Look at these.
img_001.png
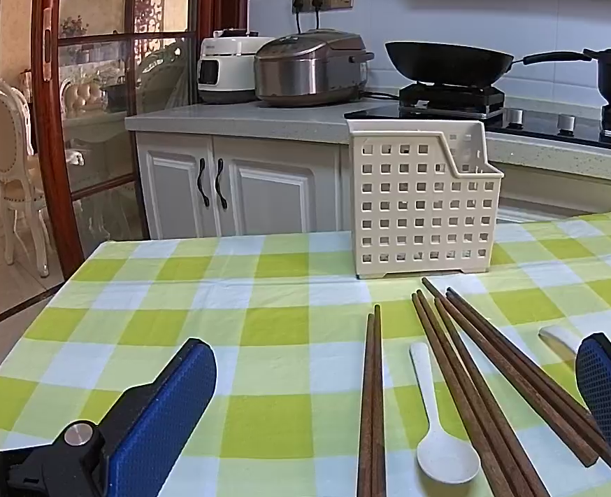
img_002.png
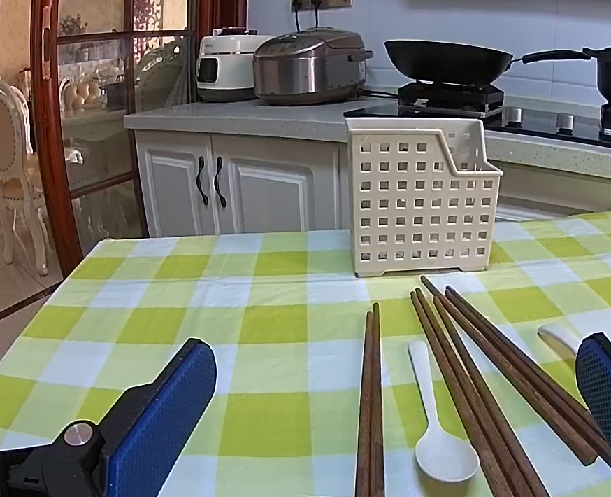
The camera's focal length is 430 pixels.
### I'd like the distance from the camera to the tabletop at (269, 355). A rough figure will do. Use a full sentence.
The estimated depth of the tabletop at (269, 355) from the camera is 13 inches.

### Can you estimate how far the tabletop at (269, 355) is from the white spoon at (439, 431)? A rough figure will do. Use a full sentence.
The actual distance between the white spoon at (439, 431) and the tabletop at (269, 355) is close to 6 inches.

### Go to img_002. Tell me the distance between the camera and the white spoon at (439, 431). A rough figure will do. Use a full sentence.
The distance from the camera to the white spoon at (439, 431) is 9 inches.

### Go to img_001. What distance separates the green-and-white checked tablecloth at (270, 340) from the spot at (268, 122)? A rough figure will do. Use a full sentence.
The green-and-white checked tablecloth at (270, 340) and the spot at (268, 122) sit about 26 inches from each other.

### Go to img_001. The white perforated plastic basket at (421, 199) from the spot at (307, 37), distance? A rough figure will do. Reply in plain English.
Straight-line distance, the white perforated plastic basket at (421, 199) to the spot at (307, 37): 34 inches.

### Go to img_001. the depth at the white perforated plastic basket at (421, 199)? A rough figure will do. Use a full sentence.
Along the camera's viewing axis, the white perforated plastic basket at (421, 199) is 15 inches out.

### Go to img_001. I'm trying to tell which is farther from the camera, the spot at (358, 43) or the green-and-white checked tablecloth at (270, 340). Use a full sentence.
Between the spot at (358, 43) and the green-and-white checked tablecloth at (270, 340), the more distant from the lens is the spot at (358, 43).

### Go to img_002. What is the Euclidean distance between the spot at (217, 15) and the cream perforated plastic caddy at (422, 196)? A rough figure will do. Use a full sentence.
The actual distance between the spot at (217, 15) and the cream perforated plastic caddy at (422, 196) is close to 60 inches.

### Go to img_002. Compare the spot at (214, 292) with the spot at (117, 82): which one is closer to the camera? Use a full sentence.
Of the spot at (214, 292) and the spot at (117, 82), the shallower in depth is the spot at (214, 292).

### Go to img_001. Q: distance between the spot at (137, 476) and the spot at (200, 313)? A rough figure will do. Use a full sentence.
The segment joining the spot at (137, 476) and the spot at (200, 313) has a length of 12 inches.

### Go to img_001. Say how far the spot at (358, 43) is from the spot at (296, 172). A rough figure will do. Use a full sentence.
The straight-line distance between the spot at (358, 43) and the spot at (296, 172) is 20 inches.

